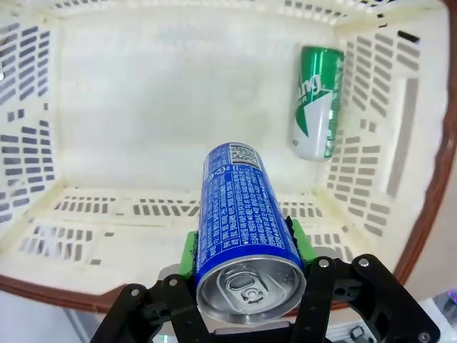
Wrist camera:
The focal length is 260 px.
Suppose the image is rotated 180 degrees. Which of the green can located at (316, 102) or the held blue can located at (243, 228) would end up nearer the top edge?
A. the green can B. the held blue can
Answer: B
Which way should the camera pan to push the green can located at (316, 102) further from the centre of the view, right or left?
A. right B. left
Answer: B
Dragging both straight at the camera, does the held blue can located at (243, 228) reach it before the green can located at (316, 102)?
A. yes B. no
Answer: A
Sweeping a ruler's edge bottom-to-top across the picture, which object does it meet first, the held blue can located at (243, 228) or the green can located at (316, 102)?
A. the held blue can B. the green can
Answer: A
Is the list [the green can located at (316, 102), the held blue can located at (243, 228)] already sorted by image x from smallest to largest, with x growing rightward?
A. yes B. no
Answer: B
